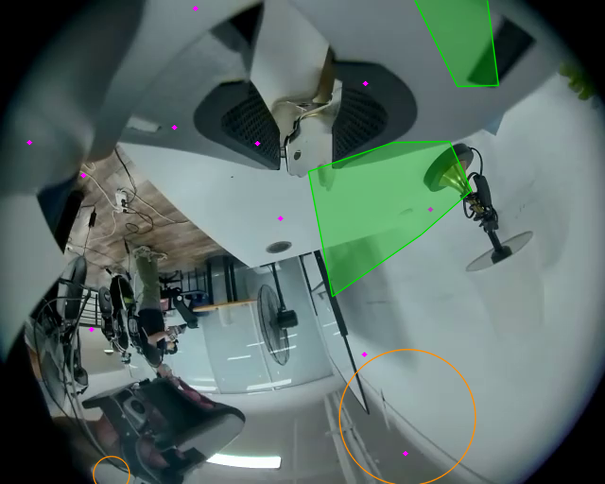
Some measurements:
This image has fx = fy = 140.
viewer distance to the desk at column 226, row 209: 0.20 m
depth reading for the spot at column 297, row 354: 2.16 m
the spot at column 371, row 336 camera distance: 0.99 m
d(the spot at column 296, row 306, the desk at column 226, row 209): 2.64 m
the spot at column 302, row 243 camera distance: 0.40 m
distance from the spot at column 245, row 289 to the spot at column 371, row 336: 2.37 m
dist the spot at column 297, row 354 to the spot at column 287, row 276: 1.46 m
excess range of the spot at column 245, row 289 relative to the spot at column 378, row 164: 2.43 m
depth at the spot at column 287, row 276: 2.73 m
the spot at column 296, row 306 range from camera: 2.51 m
